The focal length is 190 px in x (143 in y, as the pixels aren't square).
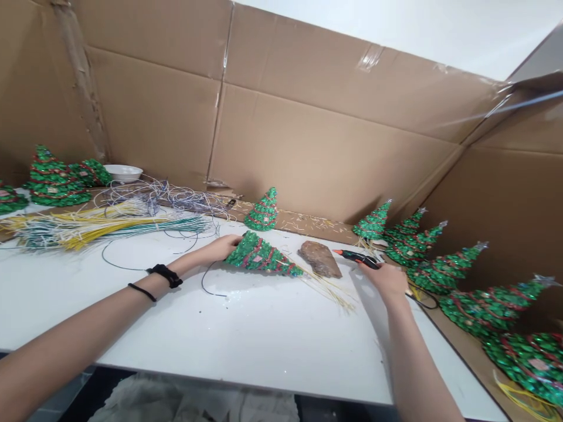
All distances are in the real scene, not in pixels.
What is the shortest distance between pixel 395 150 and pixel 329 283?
0.565 metres

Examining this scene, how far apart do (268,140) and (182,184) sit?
375 mm

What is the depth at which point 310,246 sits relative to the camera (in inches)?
21.35

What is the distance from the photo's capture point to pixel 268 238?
550 mm

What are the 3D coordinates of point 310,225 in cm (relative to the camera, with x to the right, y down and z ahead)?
(10.5, 6.9, 68.7)

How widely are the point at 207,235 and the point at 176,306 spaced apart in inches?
8.63

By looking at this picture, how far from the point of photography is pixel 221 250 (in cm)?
34.1

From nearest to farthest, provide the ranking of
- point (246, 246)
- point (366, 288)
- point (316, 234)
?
point (246, 246) < point (366, 288) < point (316, 234)

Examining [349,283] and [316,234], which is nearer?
[349,283]

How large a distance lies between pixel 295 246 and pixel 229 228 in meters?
0.199

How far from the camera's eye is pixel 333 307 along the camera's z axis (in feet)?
1.220

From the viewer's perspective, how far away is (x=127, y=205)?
0.453m

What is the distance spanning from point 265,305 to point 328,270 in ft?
0.652

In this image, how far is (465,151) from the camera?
1.980ft

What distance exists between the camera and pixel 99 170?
0.489 m

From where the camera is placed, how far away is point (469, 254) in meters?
0.471

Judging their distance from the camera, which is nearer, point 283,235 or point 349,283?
point 349,283

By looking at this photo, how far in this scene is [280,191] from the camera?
71.1cm

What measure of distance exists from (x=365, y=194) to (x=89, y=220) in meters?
0.810

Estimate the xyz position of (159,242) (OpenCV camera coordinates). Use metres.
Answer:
(-0.277, 0.095, 0.402)

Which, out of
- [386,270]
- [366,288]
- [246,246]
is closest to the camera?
[246,246]

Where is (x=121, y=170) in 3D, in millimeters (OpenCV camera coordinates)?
(-521, -174, 571)
